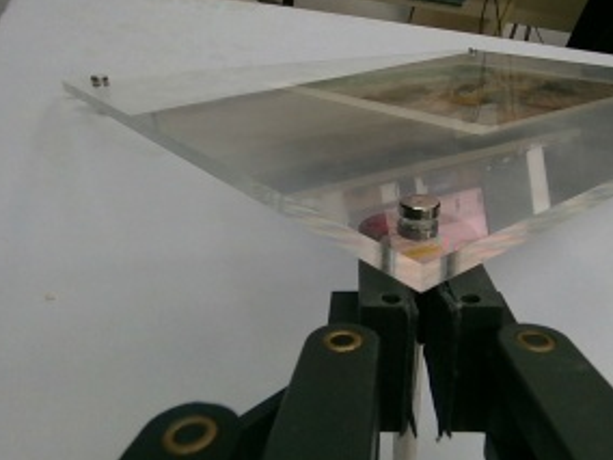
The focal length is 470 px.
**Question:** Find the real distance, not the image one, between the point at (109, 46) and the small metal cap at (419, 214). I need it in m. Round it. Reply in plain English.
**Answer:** Somewhere around 0.28 m.

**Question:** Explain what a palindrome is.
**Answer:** A palindrome is a word or phrase that reads the same backwards as forwards, such as "level".

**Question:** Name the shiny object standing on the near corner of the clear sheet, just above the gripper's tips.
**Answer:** It is a short, silvery metal cylinder.

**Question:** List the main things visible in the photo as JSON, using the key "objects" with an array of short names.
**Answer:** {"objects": ["clear plastic sheet", "small metal cylinders", "black gripper", "white surface", "picture"]}

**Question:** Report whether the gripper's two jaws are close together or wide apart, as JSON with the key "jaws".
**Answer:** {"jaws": "close together"}

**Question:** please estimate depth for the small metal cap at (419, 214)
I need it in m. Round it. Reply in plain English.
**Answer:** Roughly 0.09 m from the viewpoint.

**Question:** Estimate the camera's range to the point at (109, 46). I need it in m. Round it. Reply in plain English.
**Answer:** Around 0.31 m.

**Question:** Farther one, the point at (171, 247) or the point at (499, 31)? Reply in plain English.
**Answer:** It's the point at (499, 31).

